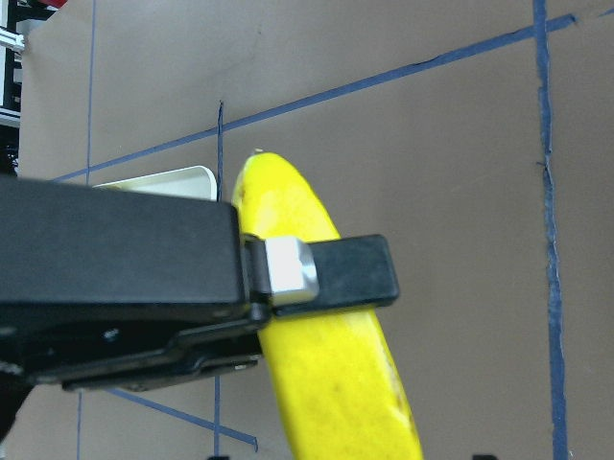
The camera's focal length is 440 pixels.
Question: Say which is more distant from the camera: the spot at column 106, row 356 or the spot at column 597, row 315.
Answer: spot at column 597, row 315

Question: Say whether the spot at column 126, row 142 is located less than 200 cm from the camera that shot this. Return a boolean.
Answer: True

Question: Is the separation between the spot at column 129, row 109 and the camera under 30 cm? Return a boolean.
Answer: False

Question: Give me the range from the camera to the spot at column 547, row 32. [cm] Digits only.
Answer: 35.1

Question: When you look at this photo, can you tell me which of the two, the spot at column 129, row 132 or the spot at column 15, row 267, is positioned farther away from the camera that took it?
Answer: spot at column 129, row 132

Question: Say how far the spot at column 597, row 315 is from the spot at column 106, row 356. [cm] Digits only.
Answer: 32.8

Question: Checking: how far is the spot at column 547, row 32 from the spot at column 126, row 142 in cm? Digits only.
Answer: 66.2

